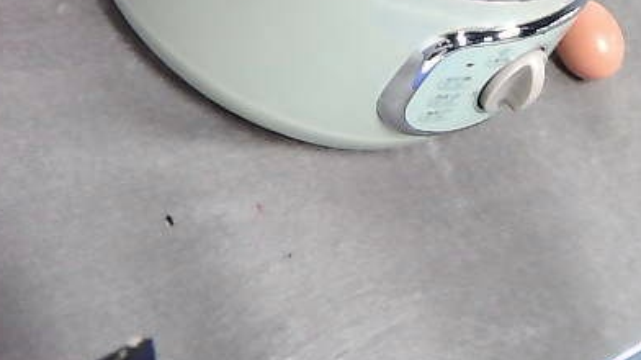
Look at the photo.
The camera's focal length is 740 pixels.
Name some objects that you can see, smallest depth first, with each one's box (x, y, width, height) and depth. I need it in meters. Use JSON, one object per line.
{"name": "white plastic object", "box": [479, 49, 69, 64], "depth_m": 0.350}
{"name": "brown egg", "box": [558, 2, 67, 78], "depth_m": 0.500}

